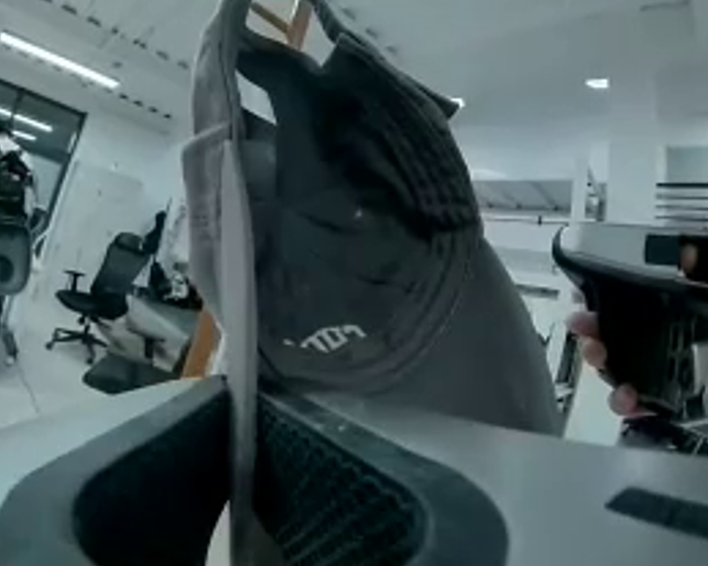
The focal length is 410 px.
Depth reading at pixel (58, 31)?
2.51 m
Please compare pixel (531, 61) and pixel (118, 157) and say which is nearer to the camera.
pixel (531, 61)
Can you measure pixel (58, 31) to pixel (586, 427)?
4.63 m
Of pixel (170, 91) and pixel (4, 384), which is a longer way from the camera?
pixel (170, 91)
